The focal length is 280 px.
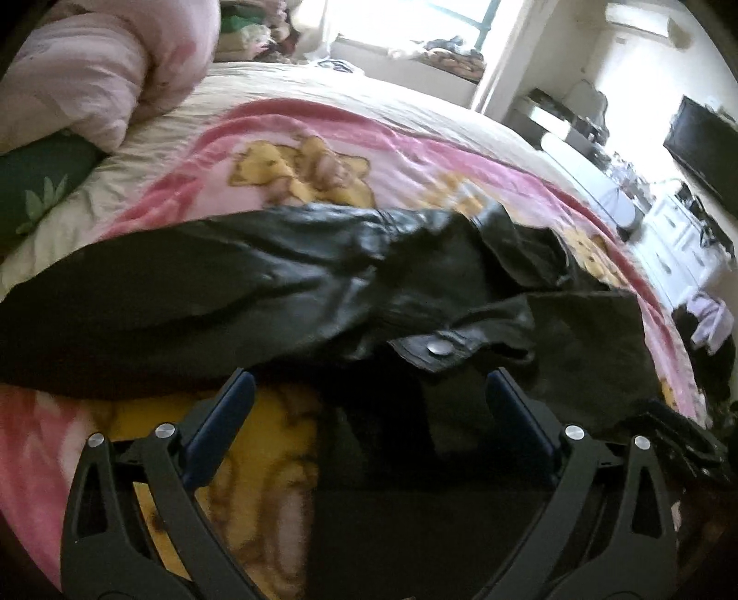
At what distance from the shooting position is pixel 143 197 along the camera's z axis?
0.812 ft

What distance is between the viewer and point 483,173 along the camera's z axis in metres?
0.518

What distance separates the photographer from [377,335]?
0.183 meters

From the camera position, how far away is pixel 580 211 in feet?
1.898

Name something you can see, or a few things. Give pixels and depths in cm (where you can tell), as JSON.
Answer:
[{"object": "dark screen", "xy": [706, 139]}, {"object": "metal snap", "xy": [436, 349], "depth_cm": 16.2}, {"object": "green pillow", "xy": [37, 194]}]

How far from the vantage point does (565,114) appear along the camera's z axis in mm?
1791

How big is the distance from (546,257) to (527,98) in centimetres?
277.2

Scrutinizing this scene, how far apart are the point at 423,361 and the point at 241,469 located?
0.119m

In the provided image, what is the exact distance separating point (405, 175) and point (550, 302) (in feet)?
0.918

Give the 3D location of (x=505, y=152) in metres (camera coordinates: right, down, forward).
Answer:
(0.458, -0.472, 0.784)

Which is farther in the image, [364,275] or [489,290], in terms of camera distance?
[489,290]

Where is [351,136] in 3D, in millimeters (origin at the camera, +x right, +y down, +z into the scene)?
(-30, -286, 461)

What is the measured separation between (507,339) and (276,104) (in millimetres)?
577

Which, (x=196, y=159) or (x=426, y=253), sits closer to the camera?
(x=426, y=253)

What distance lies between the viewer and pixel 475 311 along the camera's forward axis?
0.198 metres

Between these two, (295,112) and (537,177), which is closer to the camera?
(295,112)

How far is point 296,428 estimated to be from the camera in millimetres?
146

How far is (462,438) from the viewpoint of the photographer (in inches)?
5.39
